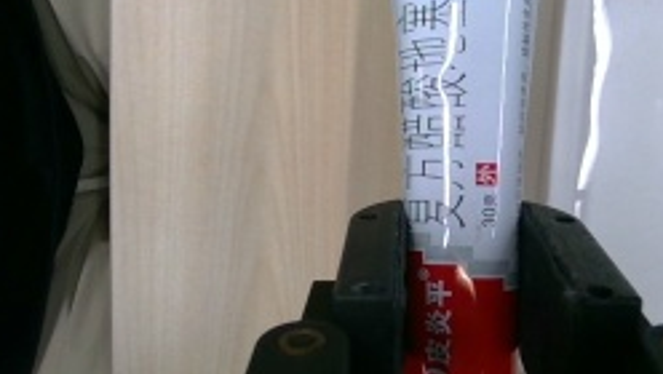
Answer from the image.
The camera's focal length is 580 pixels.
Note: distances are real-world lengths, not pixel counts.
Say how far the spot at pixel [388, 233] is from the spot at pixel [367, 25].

Approximately 199 millimetres.

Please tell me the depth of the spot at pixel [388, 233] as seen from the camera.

Somewhere near 91 millimetres.

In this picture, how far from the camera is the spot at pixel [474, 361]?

I'd say 92 millimetres.

